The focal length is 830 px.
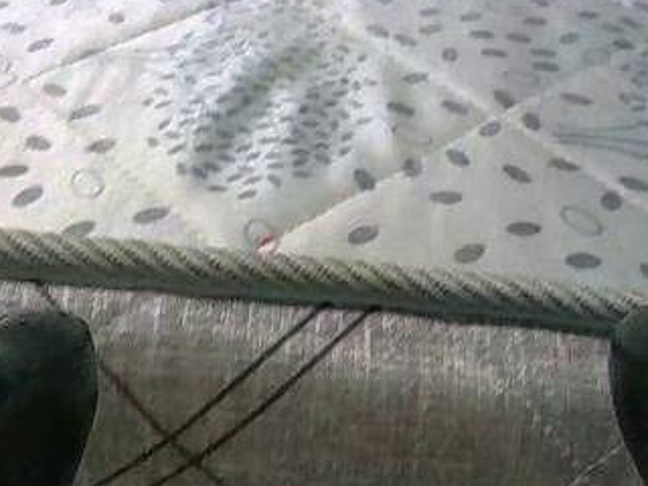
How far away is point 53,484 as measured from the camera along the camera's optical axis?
0.086 m

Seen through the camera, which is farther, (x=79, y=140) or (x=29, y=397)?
(x=79, y=140)

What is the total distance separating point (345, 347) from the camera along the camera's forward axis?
18.6cm

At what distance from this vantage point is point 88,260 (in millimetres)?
185

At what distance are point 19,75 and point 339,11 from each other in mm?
106

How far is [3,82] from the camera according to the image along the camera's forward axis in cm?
24.0

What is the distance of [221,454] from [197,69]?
0.391 feet

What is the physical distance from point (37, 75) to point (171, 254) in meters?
0.089

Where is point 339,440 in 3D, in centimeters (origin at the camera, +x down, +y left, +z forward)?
(4.5, -0.3, 18.6)

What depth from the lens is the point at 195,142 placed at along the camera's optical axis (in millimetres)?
224

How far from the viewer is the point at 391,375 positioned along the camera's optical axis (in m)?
0.186

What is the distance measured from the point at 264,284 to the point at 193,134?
5.8 cm

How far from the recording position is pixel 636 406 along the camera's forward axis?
0.094 meters

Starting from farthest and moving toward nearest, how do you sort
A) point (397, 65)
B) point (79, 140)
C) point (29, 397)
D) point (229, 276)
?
point (397, 65) > point (79, 140) > point (229, 276) > point (29, 397)

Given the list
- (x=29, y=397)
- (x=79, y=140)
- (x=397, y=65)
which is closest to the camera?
(x=29, y=397)

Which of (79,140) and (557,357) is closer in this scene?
(557,357)

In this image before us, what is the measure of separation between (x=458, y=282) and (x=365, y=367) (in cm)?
3.0

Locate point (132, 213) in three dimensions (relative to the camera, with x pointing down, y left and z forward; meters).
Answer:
(-0.007, 0.047, 0.202)

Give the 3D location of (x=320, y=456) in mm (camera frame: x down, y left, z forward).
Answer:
(49, 1, 188)

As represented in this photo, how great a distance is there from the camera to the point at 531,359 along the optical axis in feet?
0.616

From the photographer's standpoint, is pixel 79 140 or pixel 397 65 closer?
pixel 79 140

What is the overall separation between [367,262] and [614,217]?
69 millimetres

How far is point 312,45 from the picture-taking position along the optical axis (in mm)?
265
